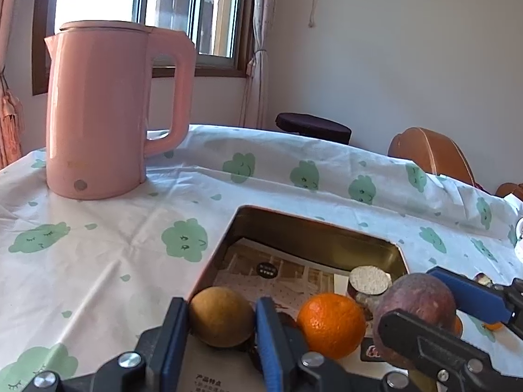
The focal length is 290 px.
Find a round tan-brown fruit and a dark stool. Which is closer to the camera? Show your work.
Round tan-brown fruit: at (223, 318), depth ~ 11.1 cm
Dark stool: at (303, 124), depth ~ 189.6 cm
Comparison: 11.1 < 189.6
Answer: round tan-brown fruit
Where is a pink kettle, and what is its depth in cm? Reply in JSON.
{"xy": [98, 145], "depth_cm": 29.8}
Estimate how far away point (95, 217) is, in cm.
28.6
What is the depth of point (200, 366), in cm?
16.0
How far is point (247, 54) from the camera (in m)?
2.003
